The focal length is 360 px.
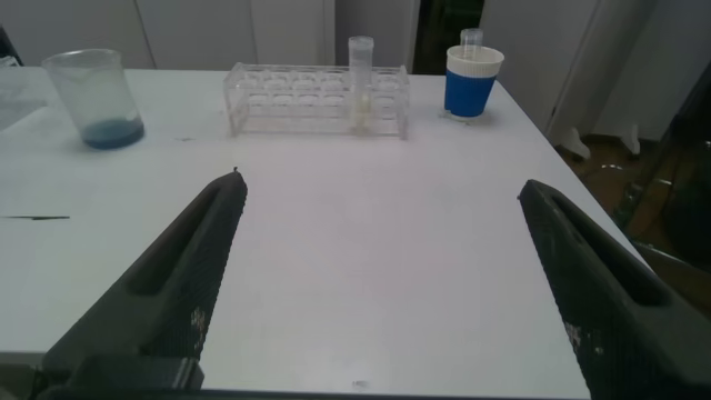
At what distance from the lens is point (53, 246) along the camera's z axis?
12.99 inches

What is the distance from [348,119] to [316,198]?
0.158 m

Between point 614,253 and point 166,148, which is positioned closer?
point 614,253

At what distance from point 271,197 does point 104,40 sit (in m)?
1.354

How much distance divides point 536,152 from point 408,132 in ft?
0.556

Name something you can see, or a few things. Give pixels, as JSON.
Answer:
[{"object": "beaker", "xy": [100, 99]}]

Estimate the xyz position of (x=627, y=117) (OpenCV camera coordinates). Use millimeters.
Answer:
(1372, -433, 1784)

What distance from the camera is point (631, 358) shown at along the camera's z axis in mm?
71

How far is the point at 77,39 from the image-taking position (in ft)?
4.188

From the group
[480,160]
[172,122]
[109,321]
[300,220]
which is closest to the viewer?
[109,321]

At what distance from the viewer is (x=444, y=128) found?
0.518m

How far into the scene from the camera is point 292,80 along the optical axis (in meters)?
0.507

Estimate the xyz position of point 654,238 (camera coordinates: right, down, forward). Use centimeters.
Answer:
(112.2, 12.8, 132.4)

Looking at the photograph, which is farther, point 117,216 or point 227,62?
point 227,62

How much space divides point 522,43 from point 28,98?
1.567m

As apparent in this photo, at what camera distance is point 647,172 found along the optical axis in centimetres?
101.7

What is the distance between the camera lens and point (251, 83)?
0.501 metres

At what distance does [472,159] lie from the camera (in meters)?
0.455
